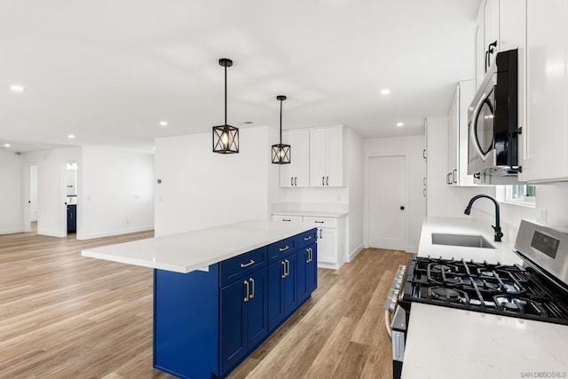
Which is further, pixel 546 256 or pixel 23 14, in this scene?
pixel 23 14

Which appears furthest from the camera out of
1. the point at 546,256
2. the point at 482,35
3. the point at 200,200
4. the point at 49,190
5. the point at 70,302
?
the point at 49,190

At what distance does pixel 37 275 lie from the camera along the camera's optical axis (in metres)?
4.50

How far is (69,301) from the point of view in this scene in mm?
3477

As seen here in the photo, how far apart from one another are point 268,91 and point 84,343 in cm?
293

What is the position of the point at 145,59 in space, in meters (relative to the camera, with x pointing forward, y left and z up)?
(2.55, 1.16, 1.09)

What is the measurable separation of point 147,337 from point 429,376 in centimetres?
264

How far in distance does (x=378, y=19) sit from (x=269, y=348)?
2.54 m

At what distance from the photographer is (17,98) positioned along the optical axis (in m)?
3.63

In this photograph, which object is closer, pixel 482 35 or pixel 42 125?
pixel 482 35

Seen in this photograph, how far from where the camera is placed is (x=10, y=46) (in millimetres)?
2303

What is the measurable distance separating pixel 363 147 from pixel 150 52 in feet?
15.7

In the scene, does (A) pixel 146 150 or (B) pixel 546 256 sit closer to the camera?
(B) pixel 546 256

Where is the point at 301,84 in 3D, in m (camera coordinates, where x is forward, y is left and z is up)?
(3.17, -0.18, 1.09)

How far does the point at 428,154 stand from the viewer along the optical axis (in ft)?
14.9

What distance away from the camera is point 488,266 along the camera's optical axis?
1499 mm

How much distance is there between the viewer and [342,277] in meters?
4.39

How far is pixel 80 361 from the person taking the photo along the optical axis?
2295 mm

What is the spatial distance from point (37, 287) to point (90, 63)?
10.2ft

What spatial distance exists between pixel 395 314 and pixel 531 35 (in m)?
0.99

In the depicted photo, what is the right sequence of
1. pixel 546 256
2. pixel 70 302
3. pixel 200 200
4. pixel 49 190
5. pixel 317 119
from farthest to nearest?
1. pixel 49 190
2. pixel 200 200
3. pixel 317 119
4. pixel 70 302
5. pixel 546 256

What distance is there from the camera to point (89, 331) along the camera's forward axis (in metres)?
2.76

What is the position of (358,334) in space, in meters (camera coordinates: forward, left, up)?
(2.71, -0.67, -1.29)
